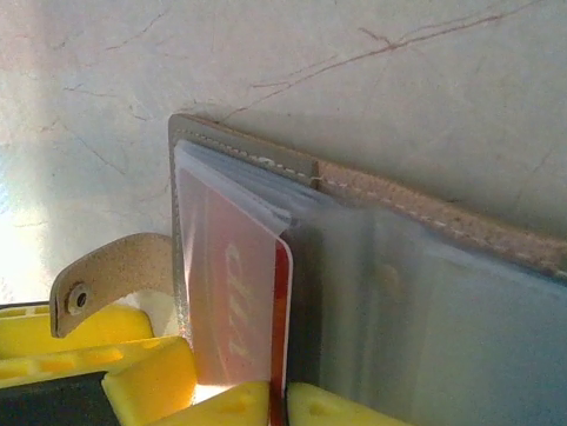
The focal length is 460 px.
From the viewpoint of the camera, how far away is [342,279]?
0.094 metres

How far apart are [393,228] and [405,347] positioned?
2.3cm

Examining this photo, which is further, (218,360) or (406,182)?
(218,360)

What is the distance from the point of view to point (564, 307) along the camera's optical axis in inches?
2.67

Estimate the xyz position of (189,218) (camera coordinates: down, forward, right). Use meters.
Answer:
(0.002, 0.130, -0.026)

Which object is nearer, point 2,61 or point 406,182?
point 406,182

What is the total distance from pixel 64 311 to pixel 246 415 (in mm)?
79

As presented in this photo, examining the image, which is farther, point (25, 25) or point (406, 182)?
point (25, 25)

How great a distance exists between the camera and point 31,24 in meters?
0.198

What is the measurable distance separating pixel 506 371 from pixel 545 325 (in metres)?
0.011

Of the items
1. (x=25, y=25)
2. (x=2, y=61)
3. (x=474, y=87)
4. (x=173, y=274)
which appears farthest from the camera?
(x=2, y=61)

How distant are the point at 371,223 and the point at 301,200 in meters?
0.016

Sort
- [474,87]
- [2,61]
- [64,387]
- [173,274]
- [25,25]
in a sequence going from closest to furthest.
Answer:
[474,87]
[64,387]
[173,274]
[25,25]
[2,61]

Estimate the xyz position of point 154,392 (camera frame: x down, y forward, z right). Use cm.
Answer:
(4.9, 12.2, -3.5)

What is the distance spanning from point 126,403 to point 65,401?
0.014 m

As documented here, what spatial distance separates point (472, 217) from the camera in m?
0.075

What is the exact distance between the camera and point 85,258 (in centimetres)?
13.7

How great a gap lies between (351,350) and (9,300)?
1.198 ft

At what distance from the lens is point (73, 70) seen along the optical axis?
177 mm

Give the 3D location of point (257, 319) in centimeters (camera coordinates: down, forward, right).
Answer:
(2.6, 11.1, -0.6)

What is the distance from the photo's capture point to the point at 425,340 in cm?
8.4

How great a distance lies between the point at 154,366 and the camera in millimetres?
125

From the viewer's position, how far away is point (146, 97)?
14.2 centimetres
